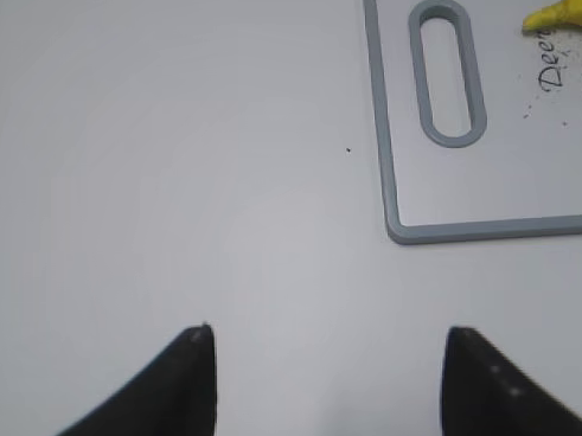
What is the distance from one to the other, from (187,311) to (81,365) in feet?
0.22

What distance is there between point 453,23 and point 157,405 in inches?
14.43

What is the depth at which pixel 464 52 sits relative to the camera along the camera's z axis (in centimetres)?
37.7

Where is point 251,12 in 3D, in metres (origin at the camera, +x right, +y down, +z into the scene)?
(-0.028, -0.147, 0.419)

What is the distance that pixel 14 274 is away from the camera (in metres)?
0.37

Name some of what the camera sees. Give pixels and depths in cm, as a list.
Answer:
- cutting board (504, 228): 33.0 cm

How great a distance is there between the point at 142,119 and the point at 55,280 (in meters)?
0.12

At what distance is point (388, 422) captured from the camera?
1.006 ft

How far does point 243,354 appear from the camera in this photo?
33.1cm

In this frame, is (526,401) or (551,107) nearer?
(526,401)

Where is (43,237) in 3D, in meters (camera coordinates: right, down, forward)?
(-0.155, 0.012, 0.376)

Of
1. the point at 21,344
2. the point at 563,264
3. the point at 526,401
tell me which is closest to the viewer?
the point at 526,401

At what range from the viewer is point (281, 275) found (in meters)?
0.34

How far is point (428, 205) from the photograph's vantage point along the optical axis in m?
0.34

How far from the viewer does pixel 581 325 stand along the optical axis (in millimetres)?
310

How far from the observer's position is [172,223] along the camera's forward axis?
36.7 centimetres

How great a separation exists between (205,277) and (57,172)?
129 millimetres

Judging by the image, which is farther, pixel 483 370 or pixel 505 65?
pixel 505 65
